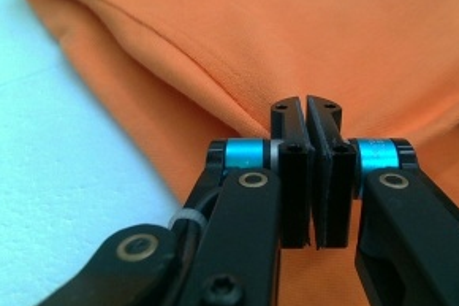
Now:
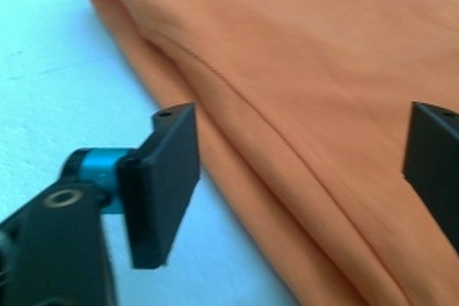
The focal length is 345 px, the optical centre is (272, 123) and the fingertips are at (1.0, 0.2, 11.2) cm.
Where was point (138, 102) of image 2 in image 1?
[86, 110]
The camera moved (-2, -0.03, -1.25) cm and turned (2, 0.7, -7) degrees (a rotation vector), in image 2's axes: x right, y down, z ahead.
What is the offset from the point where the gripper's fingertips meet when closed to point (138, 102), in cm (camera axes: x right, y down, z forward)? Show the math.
Match in image 1: (86, 110)
Lens distortion: small
Without the rotation = (86, 110) rotated by (-2, -0.7, 7) degrees = (83, 99)
Parallax in x = 83 - 138 = -55 px
Pixels from centre = 83 - 272 = -189 px
Depth = (focal length * move right - pixels from centre * move ahead) / parallax = (345 * (-2) - (-189) * (-1.25)) / (-55) = (-690 - 236.25) / (-55) = -926.25 / (-55) = 16.8 cm
Right of the camera = (x - centre x) * depth / focal length = (138 - 272) * 16.8 / 345 = -6.5 cm
Down from the camera = (y - centre y) * depth / focal length = (102 - 123) * 16.8 / 345 = -1.0 cm
From the fingertips = (right, down, depth) - fingertips = (-6.5, -1.0, 16.8) - (1.0, 0.2, 11.2) = (-7.5, -1.2, 5.6) cm
Would closing now pinch that exact spot? no
